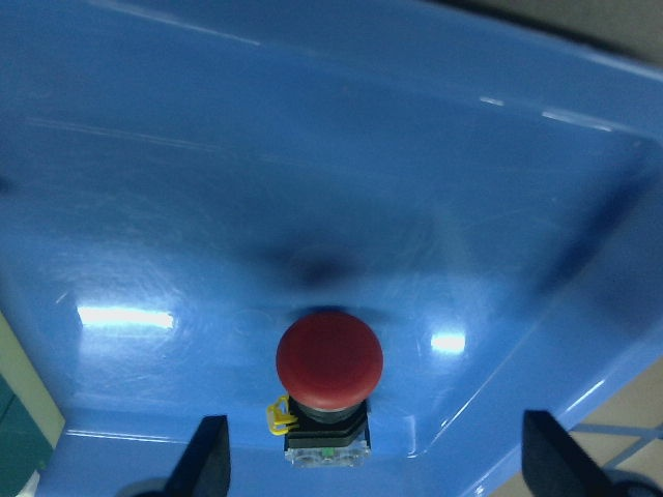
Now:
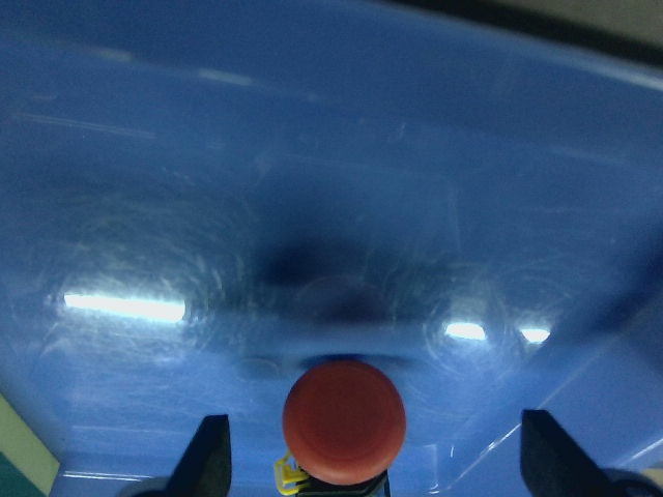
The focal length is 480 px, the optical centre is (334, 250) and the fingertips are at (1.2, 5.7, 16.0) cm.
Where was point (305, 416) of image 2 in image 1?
[295, 353]
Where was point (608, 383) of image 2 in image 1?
[562, 332]
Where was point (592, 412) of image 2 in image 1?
[547, 361]
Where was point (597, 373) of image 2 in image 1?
[554, 322]
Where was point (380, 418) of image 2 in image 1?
[361, 355]
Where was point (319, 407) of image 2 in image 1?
[307, 346]
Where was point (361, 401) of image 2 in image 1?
[343, 342]
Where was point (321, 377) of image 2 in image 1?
[309, 323]
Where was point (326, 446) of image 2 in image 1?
[314, 378]
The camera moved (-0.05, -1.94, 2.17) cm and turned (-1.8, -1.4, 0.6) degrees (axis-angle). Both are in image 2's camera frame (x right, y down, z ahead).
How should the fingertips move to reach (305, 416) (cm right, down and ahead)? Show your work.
Match in image 1: (295, 353)
Lens distortion: small
With the camera's turn undone = (295, 353) rotated by (1.8, 1.4, -0.6) degrees = (308, 338)
Disparity in y = 338 - 416 = -78 px
Pixels from centre = 338 - 250 = 88 px
Depth = (focal length * move down - pixels from centre * move ahead) / disparity = (480 * (-1.94) - 88 * 2.17) / (-78) = (-931.2 - 190.96) / (-78) = -1122.16 / (-78) = 14.4 cm
Right of the camera = (x - centre x) * depth / focal length = (305 - 334) * 14.4 / 480 = -0.9 cm
Down from the camera = (y - centre y) * depth / focal length = (416 - 250) * 14.4 / 480 = 5.0 cm
Offset = (right, down, depth) - fingertips = (-0.9, 5.0, 14.4) - (1.2, 5.7, 16.0) = (-2.1, -0.7, -1.6) cm
If I closed now, would that point be between the fingertips? maybe
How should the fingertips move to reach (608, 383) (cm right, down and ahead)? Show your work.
Match in image 1: (562, 332)
Lens distortion: small
With the camera's turn undone = (562, 332) rotated by (1.8, 1.4, -0.6) degrees = (576, 315)
Disparity in y = 315 - 383 = -68 px
Pixels from centre = 315 - 250 = 65 px
Depth = (focal length * move down - pixels from centre * move ahead) / disparity = (480 * (-1.94) - 65 * 2.17) / (-68) = (-931.2 - 141.05) / (-68) = -1072.25 / (-68) = 15.8 cm
Right of the camera = (x - centre x) * depth / focal length = (608 - 334) * 15.8 / 480 = 9.0 cm
Down from the camera = (y - centre y) * depth / focal length = (383 - 250) * 15.8 / 480 = 4.4 cm
Offset = (right, down, depth) - fingertips = (9.0, 4.4, 15.8) - (1.2, 5.7, 16.0) = (7.8, -1.3, -0.2) cm
If I closed now, would that point be between the fingertips? no
